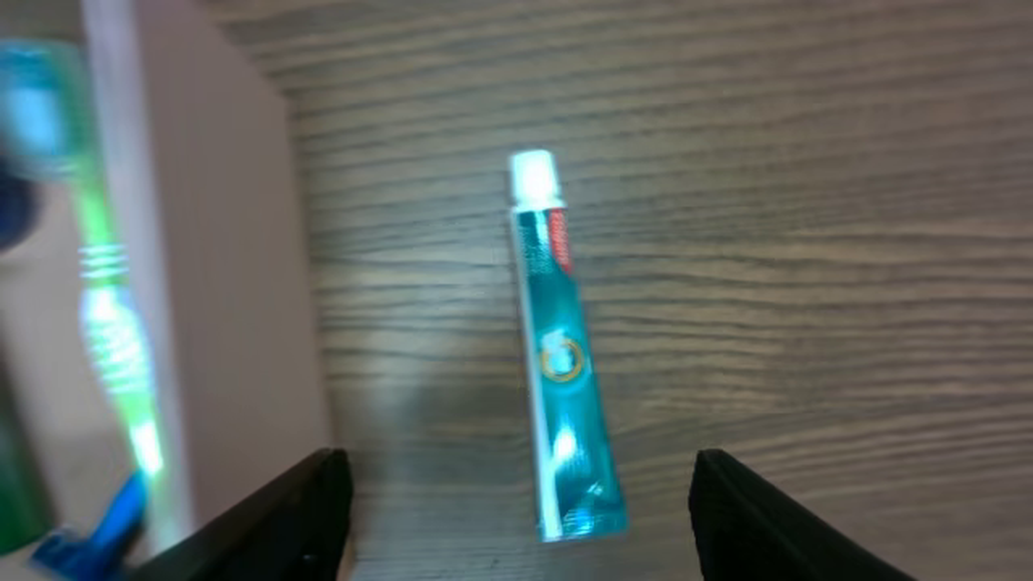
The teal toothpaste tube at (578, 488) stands 2.1 cm high.
